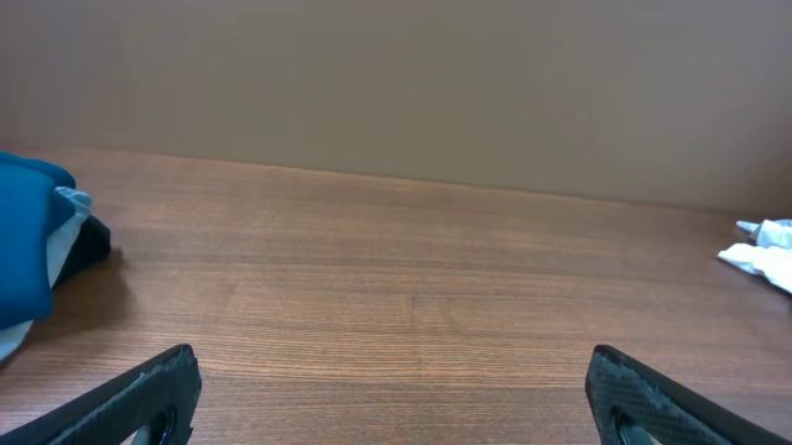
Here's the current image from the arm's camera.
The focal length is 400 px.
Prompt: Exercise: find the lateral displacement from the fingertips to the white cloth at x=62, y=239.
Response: Around 0.247 meters left.

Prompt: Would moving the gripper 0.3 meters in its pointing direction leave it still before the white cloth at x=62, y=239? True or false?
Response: False

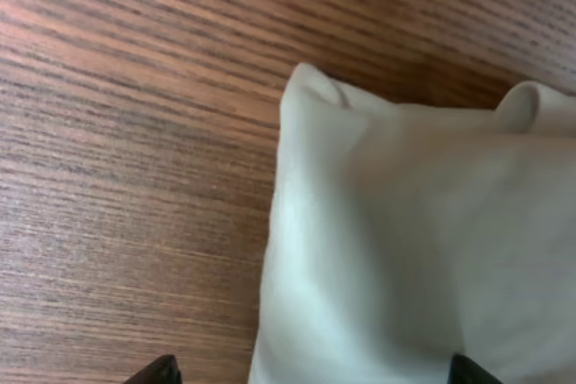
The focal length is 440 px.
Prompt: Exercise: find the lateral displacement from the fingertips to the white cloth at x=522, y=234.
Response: Around 0.058 meters right.

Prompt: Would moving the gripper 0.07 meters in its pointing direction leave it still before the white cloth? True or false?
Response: False

